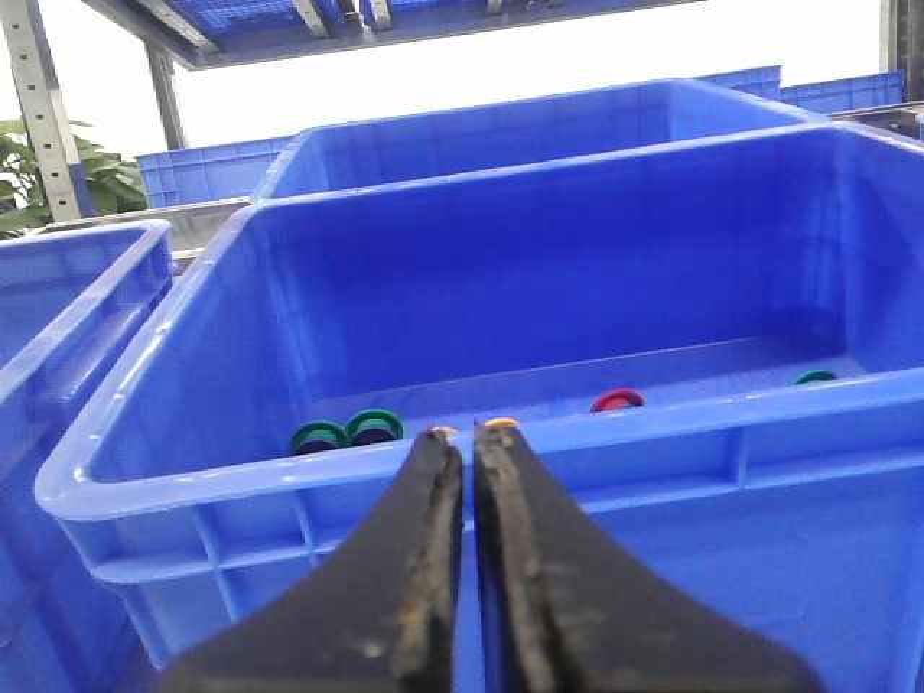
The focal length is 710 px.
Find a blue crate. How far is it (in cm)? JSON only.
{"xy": [409, 147], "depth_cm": 80.2}
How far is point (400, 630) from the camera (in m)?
0.062
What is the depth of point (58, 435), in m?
0.311
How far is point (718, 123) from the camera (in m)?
0.675
